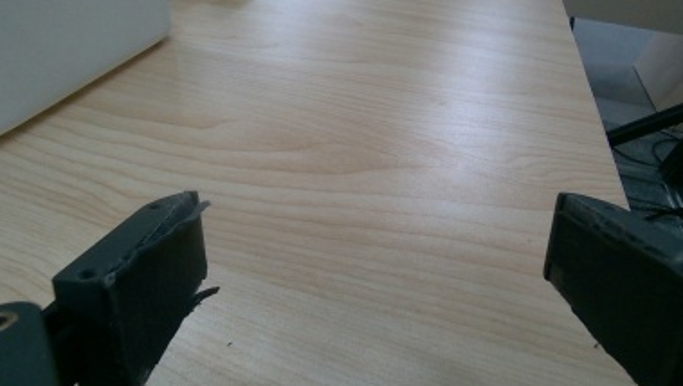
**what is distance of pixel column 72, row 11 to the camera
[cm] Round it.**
The z-distance from the camera to pixel column 72, row 11 is 22 cm.

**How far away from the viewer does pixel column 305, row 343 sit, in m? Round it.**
From where the picture was taken, pixel column 305, row 343 is about 0.13 m away.

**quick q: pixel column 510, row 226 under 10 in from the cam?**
Yep.

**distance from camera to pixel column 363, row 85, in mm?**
In camera coordinates, pixel column 363, row 85 has a depth of 256 mm.

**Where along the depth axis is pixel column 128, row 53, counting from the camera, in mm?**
Seen from the camera, pixel column 128, row 53 lies at a depth of 259 mm.

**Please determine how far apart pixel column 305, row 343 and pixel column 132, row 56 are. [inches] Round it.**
Between pixel column 305, row 343 and pixel column 132, row 56, the distance is 9 in.

